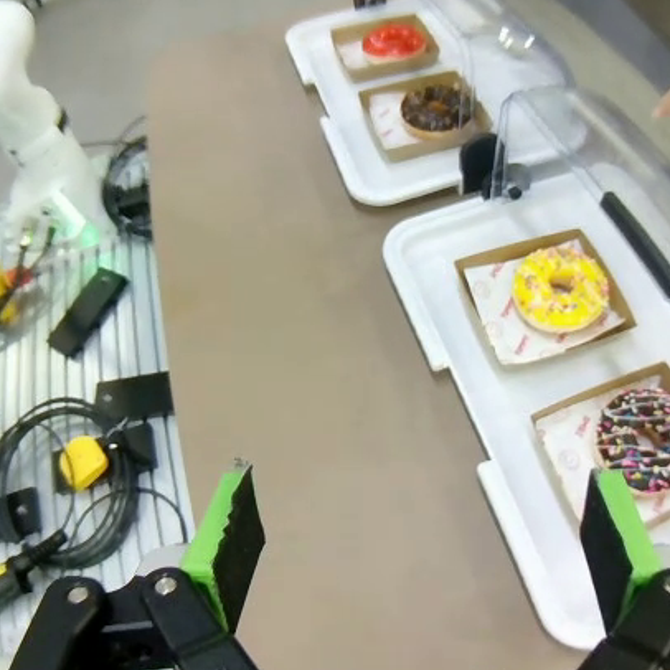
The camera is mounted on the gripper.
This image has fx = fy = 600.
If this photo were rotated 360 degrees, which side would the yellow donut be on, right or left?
right
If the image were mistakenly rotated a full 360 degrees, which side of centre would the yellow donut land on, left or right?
right
